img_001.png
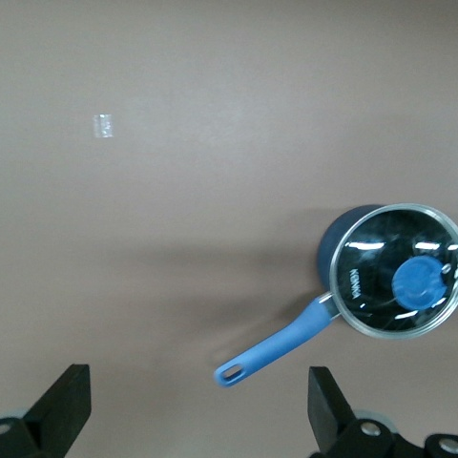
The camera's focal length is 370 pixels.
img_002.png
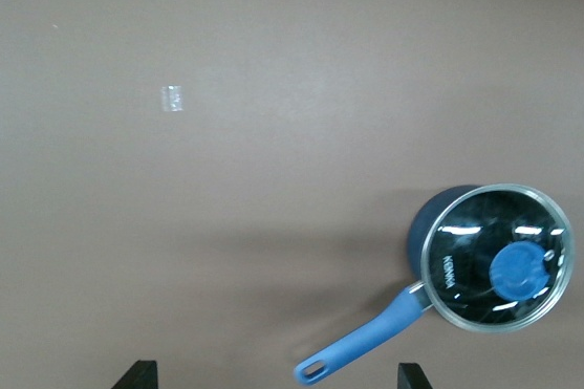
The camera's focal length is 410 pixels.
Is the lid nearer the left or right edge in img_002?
right
